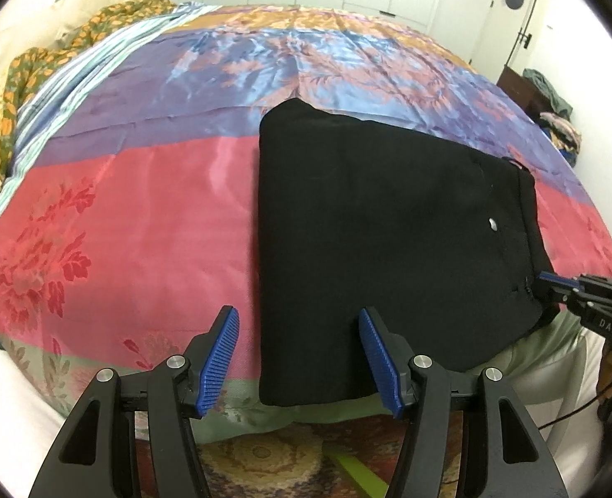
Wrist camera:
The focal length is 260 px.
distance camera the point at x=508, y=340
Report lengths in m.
The point at x=508, y=340 sits about 0.126 m away.
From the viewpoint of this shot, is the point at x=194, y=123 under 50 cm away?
Yep
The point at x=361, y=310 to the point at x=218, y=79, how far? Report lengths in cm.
Straight line: 39.4 cm.
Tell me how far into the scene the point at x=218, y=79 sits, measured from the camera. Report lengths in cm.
Around 32.1 cm.
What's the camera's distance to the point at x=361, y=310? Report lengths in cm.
The camera is 11.6 cm from the point at x=361, y=310.
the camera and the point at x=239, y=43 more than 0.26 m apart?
Yep
